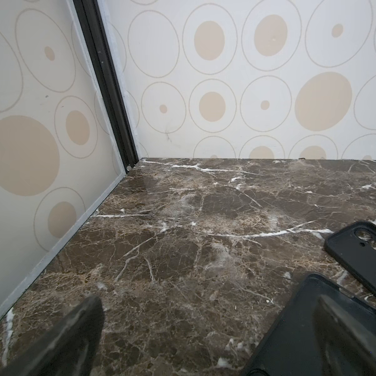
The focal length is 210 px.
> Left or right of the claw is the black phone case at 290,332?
Right, no doubt.
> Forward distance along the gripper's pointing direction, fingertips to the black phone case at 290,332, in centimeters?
Approximately 5.1 centimeters.
